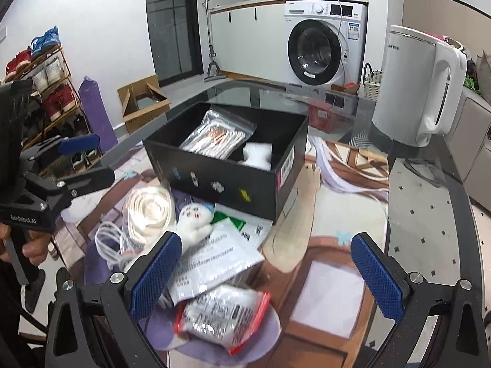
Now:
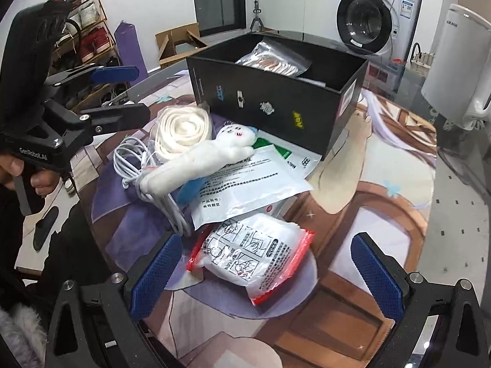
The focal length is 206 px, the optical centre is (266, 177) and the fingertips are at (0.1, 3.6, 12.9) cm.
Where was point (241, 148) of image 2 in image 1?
[201, 228]
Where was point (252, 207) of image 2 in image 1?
[215, 283]
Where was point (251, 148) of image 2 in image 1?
[210, 225]
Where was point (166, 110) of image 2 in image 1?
[133, 192]
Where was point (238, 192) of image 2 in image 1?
[203, 270]
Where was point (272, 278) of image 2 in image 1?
[241, 333]
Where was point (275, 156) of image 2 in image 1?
[231, 229]
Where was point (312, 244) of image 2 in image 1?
[272, 301]
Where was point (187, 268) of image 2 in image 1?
[175, 332]
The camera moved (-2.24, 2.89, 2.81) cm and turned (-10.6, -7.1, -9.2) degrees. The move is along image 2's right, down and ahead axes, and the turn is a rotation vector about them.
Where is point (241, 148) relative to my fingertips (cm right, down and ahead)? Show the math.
Same point in image 1: (201, 228)
Lens distortion: too large to triangulate
Depth ≈ 16.7 cm
Right of the camera = (x - centre x) · depth / focal length = (241 - 266) · 16.7 / 206 = -2.0 cm
Down from the camera = (y - centre y) · depth / focal length = (148 - 177) · 16.7 / 206 = -2.4 cm
From the fingertips = (right, down, depth) - fingertips = (-2.0, -2.4, 16.7) - (0.1, 3.6, 12.9) = (-2.1, -6.0, 3.8) cm
If I closed now, would that point be between the fingertips? no
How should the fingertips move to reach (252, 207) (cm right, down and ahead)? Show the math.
Same point in image 1: (215, 283)
Lens distortion: too large to triangulate
Depth ≈ 13.1 cm
Right of the camera = (x - centre x) · depth / focal length = (252 - 266) · 13.1 / 206 = -0.9 cm
Down from the camera = (y - centre y) · depth / focal length = (207 - 177) · 13.1 / 206 = 1.9 cm
From the fingertips = (right, down, depth) - fingertips = (-0.9, 1.9, 13.1) - (0.1, 3.6, 12.9) = (-1.0, -1.7, 0.2) cm
If I closed now, would that point be between the fingertips? maybe
